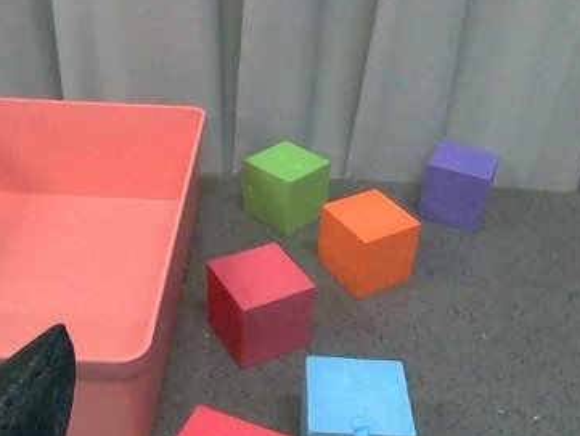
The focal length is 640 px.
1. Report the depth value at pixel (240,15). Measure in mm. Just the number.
637
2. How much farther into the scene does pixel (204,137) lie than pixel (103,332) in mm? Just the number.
205
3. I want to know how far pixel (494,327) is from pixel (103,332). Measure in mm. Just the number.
315
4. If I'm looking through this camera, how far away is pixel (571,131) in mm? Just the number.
683
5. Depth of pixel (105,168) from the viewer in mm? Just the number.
637
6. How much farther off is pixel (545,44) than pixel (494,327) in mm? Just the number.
104
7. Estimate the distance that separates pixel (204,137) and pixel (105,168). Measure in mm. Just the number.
116
